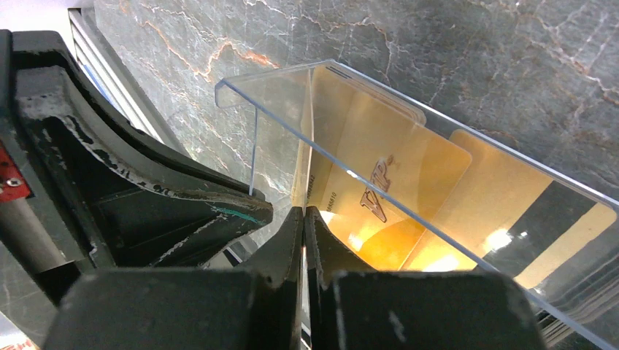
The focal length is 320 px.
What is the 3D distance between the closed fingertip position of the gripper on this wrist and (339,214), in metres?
0.028

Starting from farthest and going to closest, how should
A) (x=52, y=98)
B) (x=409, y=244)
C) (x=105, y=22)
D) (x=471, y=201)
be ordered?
(x=105, y=22)
(x=409, y=244)
(x=471, y=201)
(x=52, y=98)

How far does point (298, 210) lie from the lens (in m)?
0.136

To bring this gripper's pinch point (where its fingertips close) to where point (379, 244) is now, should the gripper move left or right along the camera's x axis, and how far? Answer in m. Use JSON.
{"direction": "right", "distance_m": 0.037}

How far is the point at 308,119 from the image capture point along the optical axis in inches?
5.85

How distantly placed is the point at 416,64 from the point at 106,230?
0.131 m

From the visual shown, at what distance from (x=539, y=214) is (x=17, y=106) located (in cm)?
15.5

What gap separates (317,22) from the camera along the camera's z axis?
15.1cm

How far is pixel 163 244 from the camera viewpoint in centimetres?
13.3

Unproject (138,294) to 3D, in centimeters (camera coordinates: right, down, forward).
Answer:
(-1.7, 1.2, 3.2)

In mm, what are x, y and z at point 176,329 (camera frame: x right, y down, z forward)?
(-12, 15, 30)

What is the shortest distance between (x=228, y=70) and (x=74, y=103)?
14.7 cm

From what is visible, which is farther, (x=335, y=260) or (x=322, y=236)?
(x=322, y=236)

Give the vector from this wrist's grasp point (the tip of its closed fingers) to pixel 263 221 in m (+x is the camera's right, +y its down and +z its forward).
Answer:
(-0.023, 0.008, 0.024)

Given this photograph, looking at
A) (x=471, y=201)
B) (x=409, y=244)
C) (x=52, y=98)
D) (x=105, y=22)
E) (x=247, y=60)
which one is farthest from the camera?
(x=105, y=22)

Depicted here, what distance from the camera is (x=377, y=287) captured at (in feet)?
0.105

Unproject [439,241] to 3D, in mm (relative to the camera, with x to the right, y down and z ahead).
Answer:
(58, 29, 138)

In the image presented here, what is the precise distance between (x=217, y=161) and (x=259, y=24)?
0.437 ft

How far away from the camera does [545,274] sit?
11.4 centimetres

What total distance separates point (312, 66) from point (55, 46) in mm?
104

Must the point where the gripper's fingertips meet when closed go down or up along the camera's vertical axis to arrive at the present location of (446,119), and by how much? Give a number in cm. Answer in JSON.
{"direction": "up", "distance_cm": 4.0}

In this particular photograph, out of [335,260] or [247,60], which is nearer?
[335,260]

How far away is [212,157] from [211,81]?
72mm

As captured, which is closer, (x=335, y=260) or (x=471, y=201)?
(x=335, y=260)

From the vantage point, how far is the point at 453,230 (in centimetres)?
12.9

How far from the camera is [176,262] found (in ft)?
0.470

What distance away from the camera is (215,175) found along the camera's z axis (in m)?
0.152
